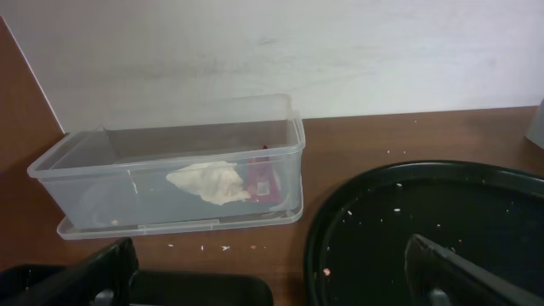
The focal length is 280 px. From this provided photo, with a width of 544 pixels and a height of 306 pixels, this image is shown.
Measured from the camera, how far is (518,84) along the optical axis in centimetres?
57.2

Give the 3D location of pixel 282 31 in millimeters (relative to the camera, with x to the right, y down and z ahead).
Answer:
(19, -245, 550)

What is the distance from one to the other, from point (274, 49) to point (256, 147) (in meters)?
0.215

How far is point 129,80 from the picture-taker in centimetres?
61.6

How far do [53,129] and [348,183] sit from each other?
0.713 meters

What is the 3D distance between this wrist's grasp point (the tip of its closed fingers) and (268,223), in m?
0.259

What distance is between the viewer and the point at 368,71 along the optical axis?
0.579 meters

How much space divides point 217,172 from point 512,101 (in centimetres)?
65.9

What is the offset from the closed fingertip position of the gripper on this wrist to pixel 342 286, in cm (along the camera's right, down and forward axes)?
(6.8, 9.5, 17.0)

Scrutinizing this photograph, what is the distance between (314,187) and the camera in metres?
0.411

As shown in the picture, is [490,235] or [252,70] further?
[252,70]

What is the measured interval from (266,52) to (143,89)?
29.4 cm

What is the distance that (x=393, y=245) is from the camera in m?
0.301

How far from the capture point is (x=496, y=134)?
1.630 feet

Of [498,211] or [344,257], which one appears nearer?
[344,257]

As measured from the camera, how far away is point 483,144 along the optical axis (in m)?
0.473

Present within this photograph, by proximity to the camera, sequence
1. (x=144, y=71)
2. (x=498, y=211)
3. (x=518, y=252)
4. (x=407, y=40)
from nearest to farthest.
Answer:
1. (x=518, y=252)
2. (x=498, y=211)
3. (x=407, y=40)
4. (x=144, y=71)

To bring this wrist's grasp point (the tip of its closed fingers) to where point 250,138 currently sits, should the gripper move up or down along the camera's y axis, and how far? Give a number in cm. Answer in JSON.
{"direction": "up", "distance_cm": 6.1}

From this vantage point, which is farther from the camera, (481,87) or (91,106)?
(91,106)

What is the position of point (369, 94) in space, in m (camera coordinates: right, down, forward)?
(0.210, -0.129, 0.603)

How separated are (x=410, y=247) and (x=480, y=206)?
325 mm

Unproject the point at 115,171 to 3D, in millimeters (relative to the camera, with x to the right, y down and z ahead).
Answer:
(-172, 19, 299)

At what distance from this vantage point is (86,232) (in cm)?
36.2

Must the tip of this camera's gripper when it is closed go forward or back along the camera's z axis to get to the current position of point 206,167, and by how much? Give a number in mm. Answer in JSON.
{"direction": "forward", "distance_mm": 208}

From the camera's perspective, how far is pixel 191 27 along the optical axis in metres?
0.556

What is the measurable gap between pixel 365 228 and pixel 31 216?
48.1cm

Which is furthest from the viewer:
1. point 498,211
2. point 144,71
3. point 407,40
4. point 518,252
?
point 144,71
